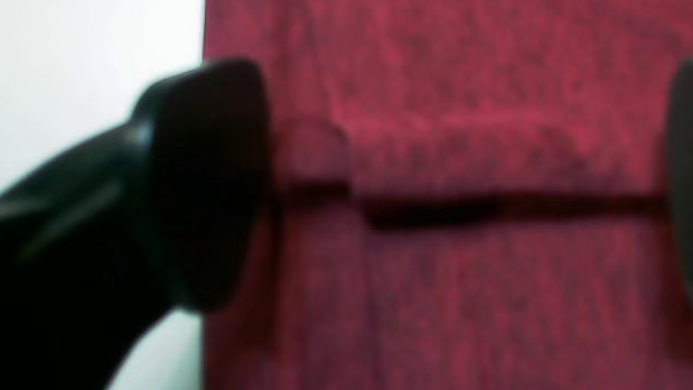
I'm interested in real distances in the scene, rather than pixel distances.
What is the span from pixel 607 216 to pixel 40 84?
0.141 metres

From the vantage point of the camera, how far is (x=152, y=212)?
0.248 feet

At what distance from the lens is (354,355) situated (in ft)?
0.406

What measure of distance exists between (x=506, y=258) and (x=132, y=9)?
4.53 inches

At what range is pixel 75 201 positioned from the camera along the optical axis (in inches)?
2.83

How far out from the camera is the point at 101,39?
0.550ft

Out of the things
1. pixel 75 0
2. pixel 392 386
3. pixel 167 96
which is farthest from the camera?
pixel 75 0

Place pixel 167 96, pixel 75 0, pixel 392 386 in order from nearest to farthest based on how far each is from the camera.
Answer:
pixel 167 96
pixel 392 386
pixel 75 0

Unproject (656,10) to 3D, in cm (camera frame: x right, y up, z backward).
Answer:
(7.6, 4.5, -13.6)

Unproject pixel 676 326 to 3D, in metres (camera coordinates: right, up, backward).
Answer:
(0.067, -0.027, -0.116)

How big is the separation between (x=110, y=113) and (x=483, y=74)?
0.093 meters

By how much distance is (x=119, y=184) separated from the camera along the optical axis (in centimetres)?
7.4

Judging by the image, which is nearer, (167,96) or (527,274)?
(167,96)

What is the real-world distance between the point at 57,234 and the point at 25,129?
0.111 m

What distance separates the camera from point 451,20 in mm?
155

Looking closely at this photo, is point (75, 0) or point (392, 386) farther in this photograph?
point (75, 0)

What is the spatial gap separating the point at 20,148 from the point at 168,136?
10.5 centimetres

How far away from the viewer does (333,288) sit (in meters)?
0.127

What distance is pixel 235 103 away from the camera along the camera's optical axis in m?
0.096

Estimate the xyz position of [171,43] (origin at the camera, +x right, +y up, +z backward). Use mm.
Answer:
(-43, 39, -165)

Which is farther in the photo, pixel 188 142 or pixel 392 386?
pixel 392 386

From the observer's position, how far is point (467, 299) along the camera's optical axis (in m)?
0.124

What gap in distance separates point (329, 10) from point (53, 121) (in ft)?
0.239
